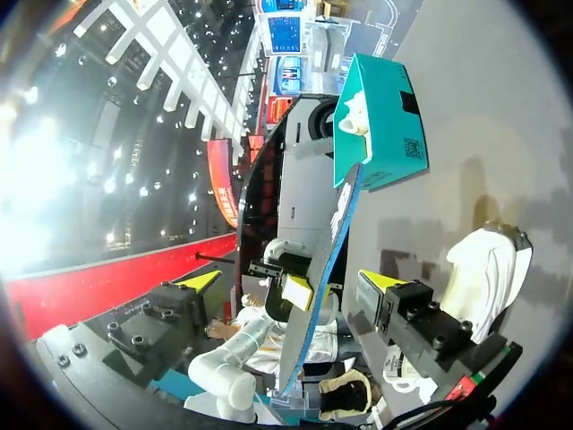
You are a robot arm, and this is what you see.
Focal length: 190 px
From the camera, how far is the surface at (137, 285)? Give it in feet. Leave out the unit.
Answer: 11.7
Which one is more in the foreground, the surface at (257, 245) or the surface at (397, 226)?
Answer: surface at (397, 226)
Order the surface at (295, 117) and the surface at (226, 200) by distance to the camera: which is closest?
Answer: surface at (295, 117)
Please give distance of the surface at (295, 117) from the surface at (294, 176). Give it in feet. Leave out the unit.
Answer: 3.1
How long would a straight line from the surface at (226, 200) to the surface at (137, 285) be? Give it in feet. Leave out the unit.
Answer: 13.2
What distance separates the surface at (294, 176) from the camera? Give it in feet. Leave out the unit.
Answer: 8.7
